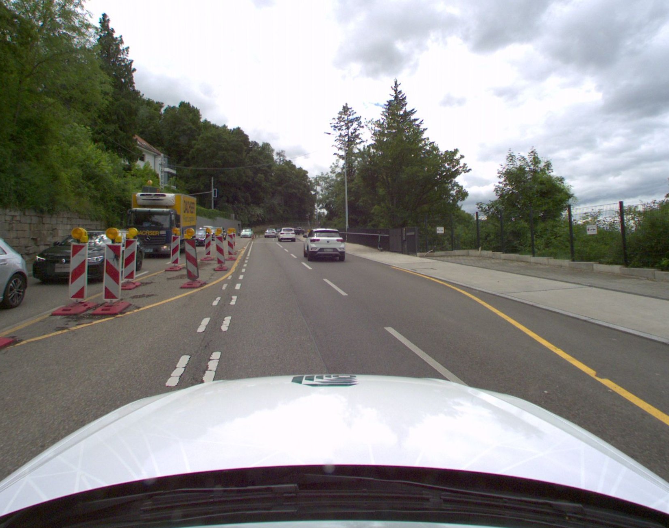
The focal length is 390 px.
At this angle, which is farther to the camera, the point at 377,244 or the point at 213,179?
the point at 213,179

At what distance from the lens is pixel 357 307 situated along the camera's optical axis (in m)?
7.77

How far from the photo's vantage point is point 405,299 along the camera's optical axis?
882 centimetres

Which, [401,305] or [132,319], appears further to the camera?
[401,305]

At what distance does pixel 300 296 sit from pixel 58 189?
14.0m

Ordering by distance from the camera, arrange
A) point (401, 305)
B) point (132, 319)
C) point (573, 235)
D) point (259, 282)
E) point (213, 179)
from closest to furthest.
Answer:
point (132, 319) → point (401, 305) → point (259, 282) → point (573, 235) → point (213, 179)

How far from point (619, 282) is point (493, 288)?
3381 millimetres

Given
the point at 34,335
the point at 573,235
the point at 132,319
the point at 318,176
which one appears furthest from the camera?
the point at 318,176

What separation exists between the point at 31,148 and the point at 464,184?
23.6 metres

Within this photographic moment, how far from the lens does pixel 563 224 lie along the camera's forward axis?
1731 centimetres

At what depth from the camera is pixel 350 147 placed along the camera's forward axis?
1904 inches

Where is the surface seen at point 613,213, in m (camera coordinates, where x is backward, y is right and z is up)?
(-12.66, 8.73, 1.60)

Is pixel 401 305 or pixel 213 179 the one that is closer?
pixel 401 305

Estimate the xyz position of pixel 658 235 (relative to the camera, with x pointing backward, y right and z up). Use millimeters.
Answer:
(-11513, 9118, 832)

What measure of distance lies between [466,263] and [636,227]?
5.61 meters

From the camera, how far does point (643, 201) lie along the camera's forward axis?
1300 cm

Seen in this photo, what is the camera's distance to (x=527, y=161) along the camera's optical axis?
69.6ft

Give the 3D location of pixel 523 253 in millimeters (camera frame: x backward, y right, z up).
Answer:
(-18570, 8653, 513)

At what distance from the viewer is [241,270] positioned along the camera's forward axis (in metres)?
14.2

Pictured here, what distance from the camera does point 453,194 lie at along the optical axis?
26570 mm

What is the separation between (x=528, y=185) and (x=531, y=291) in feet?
40.8

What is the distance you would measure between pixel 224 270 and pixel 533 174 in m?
16.9

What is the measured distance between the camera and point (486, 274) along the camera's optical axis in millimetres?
12902
